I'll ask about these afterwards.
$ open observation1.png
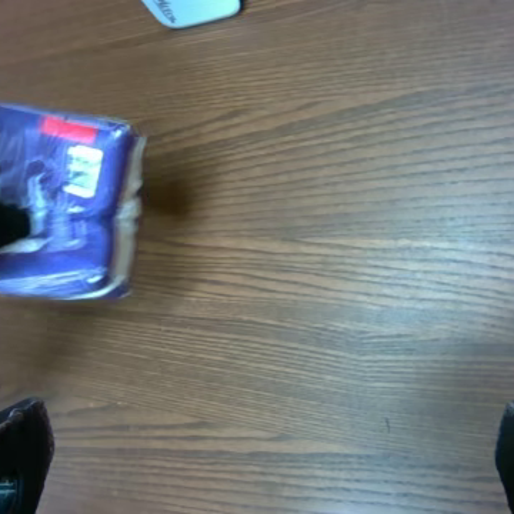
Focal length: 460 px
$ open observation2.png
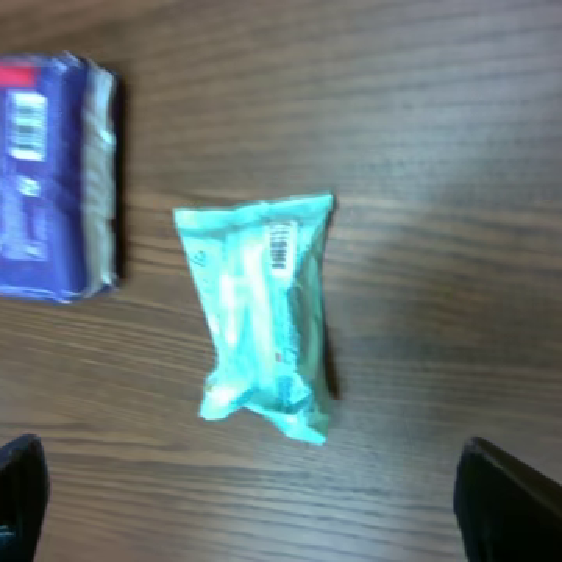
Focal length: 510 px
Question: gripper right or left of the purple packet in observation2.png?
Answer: Right.

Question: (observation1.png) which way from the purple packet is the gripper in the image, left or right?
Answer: Right.

